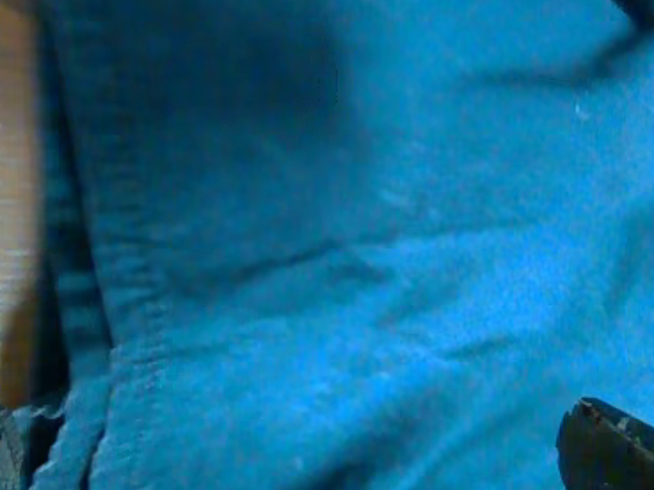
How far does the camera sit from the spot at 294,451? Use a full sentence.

The spot at 294,451 has a depth from the camera of 7.9 in.

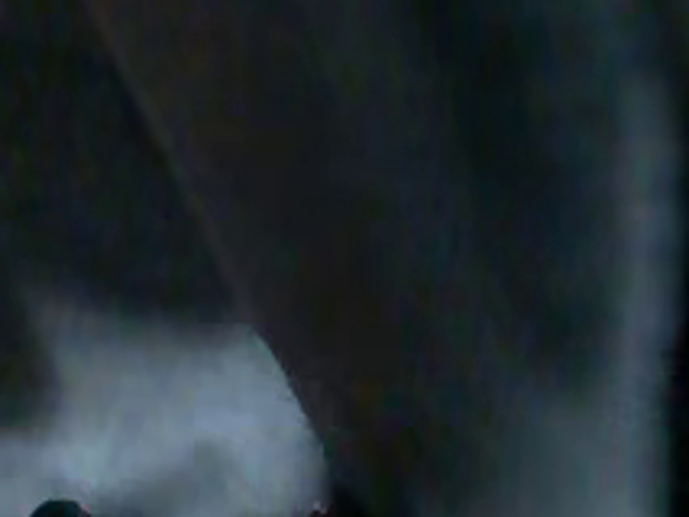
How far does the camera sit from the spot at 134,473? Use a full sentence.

The spot at 134,473 has a depth from the camera of 5.5 in.

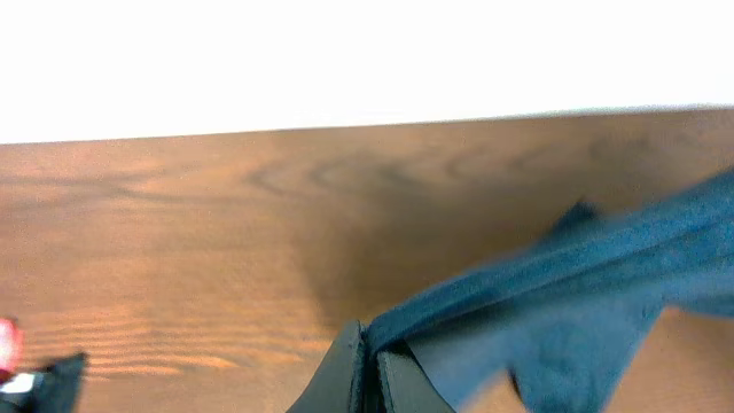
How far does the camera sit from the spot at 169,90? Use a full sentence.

The spot at 169,90 has a depth from the camera of 20.5 in.

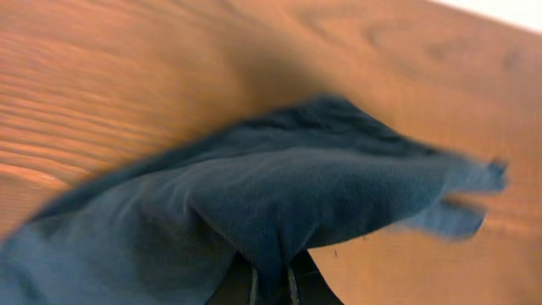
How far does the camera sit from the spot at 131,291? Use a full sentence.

The spot at 131,291 has a depth from the camera of 9.3 in.

